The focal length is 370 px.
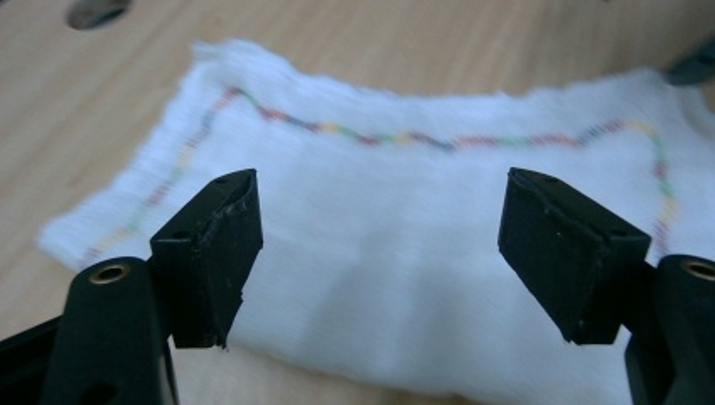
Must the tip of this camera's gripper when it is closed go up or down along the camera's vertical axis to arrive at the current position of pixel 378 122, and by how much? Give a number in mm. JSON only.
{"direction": "up", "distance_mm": 44}

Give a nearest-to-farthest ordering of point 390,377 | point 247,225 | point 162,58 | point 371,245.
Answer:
point 247,225, point 390,377, point 371,245, point 162,58

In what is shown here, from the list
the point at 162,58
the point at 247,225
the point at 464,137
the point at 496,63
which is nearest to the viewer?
the point at 247,225

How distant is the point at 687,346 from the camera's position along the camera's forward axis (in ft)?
0.176

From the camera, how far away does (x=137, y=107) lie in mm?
214

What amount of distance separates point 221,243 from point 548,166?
0.505 ft

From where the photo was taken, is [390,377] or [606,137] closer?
[390,377]

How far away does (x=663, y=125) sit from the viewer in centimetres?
17.8

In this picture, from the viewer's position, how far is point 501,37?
216 millimetres

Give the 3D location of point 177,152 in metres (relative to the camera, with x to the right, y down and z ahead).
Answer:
(-0.096, -0.027, 0.195)

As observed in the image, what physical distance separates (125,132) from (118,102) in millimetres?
27

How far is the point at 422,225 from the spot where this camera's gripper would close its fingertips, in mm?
56

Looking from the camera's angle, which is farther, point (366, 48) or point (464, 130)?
point (366, 48)

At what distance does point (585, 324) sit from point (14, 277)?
0.744 ft

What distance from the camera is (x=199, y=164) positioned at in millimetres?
190

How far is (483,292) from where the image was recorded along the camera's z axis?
147mm

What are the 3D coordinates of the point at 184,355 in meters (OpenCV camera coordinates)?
(-0.069, 0.061, 0.146)

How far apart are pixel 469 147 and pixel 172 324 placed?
5.95 inches

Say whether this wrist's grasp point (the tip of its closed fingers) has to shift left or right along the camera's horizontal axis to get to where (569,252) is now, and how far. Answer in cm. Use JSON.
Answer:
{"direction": "right", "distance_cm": 3.6}

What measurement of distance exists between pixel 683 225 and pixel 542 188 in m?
0.113

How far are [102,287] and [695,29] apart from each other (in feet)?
0.976

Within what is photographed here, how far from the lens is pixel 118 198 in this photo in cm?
18.4

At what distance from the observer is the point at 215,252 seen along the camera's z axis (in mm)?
75

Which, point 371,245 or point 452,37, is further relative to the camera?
point 452,37

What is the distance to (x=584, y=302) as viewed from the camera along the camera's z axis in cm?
7.4

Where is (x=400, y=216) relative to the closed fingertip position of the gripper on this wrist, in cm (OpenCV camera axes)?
(1.0, 0.4, 5.5)

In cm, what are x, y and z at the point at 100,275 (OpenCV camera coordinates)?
(-4.9, 1.4, 6.9)
